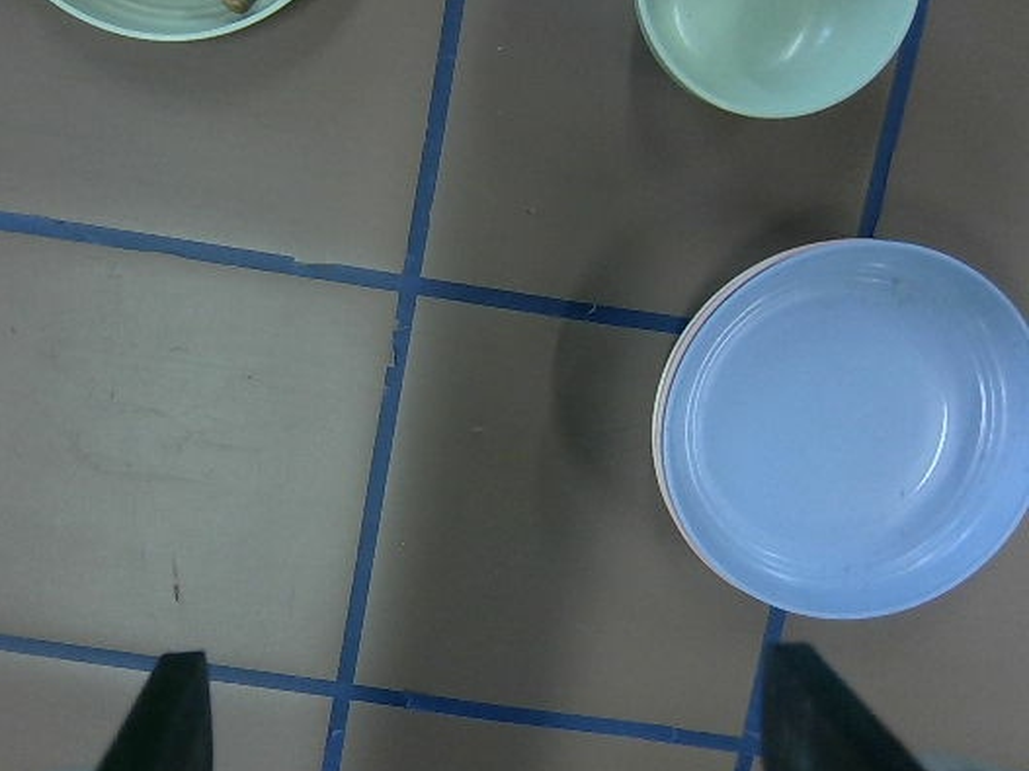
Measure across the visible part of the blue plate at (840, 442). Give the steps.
Physical span: about 20.5 cm
Opposite edges: (841, 241), (841, 617)
Span in the image = 617 - 241 = 376 px
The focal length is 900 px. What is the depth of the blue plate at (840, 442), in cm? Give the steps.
Depth = focal length * physical span / span in the image = 900 * 20.5 / 376 = 49.1 cm
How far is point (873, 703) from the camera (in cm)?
53.2
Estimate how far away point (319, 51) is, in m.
0.478
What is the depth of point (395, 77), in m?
0.480
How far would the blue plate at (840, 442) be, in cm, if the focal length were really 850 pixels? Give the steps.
Depth = focal length * physical span / span in the image = 850 * 20.5 / 376 = 46.3 cm
